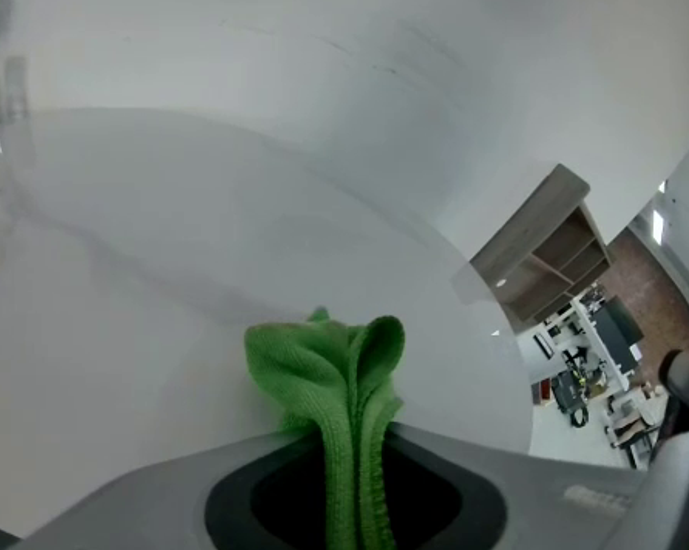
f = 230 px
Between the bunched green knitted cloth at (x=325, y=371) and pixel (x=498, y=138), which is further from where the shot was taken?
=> Pixel (x=498, y=138)
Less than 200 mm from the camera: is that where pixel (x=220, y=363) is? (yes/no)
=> Yes
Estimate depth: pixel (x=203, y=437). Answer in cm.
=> 8.5 cm
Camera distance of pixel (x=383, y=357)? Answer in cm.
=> 10.5 cm
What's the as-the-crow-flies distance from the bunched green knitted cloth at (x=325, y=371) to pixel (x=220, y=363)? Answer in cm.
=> 6.4 cm
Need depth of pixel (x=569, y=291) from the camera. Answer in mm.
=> 926 mm
